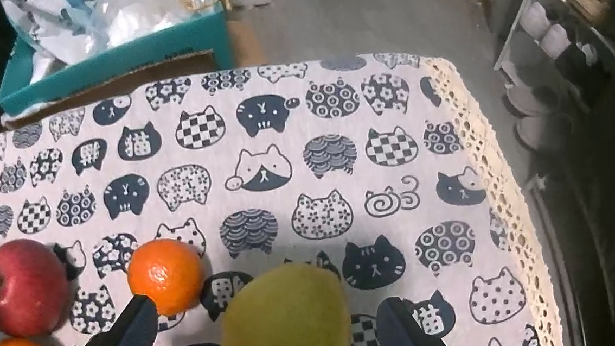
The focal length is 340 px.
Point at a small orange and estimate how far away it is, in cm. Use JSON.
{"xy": [166, 268], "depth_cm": 18.5}
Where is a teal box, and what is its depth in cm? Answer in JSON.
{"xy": [121, 52], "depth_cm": 36.2}
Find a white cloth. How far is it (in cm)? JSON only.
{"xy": [335, 167], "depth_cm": 24.4}
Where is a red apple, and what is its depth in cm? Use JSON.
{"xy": [23, 287], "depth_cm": 17.3}
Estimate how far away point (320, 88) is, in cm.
25.0
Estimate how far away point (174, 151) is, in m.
0.257
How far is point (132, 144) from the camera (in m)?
0.255
